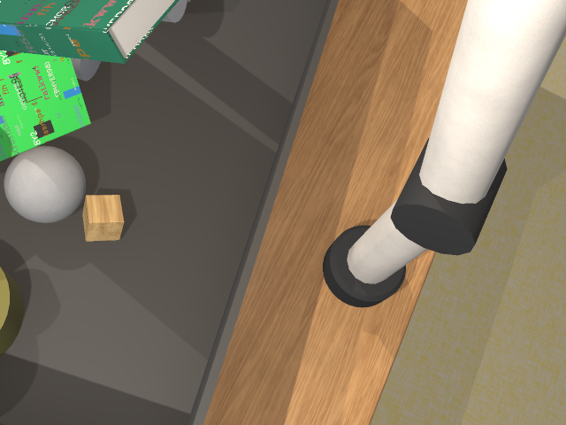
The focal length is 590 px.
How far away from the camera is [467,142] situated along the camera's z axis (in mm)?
302

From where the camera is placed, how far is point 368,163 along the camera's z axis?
2.007ft

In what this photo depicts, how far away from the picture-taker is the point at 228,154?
22.99 inches

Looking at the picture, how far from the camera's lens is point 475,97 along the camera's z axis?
0.899 feet

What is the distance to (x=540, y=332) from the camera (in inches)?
62.01

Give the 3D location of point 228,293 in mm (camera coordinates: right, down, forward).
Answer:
(-49, 73, 536)

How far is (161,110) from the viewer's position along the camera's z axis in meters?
0.588

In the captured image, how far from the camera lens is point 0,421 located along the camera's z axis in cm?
46.8

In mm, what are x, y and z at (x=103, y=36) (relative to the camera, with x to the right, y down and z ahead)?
(-109, -106, 355)

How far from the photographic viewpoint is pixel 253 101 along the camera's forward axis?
2.000 ft

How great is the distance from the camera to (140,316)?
0.516 metres

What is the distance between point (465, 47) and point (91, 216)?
348 mm

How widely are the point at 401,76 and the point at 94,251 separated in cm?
37.3

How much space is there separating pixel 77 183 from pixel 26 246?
0.261 feet

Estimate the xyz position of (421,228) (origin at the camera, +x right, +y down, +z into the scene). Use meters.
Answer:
(0.087, 0.010, 0.380)

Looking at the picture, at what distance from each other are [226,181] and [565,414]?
131.7cm

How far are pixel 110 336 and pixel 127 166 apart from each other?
0.529 ft
